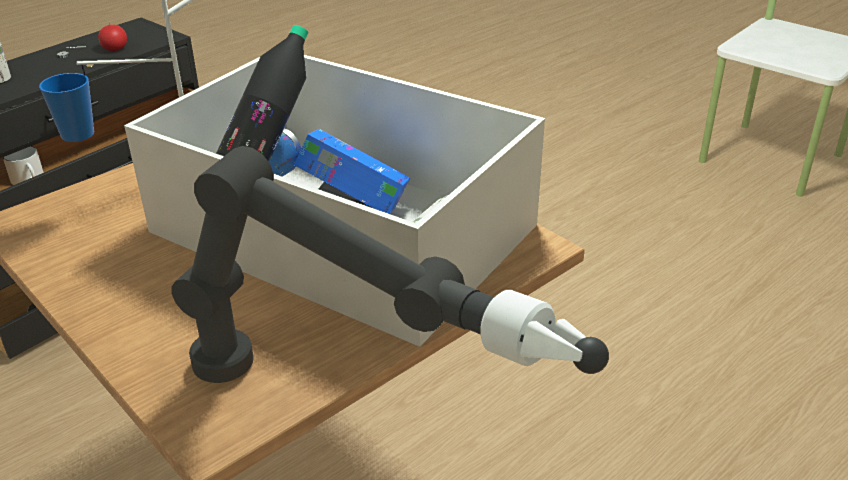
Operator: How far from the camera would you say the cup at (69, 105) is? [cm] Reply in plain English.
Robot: Looks like 153 cm.
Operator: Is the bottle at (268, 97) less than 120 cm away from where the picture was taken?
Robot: No.
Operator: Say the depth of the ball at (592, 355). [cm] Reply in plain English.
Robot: About 99 cm from the camera.
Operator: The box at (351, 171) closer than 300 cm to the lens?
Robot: Yes.
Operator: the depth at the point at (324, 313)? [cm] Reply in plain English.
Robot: 142 cm or so.
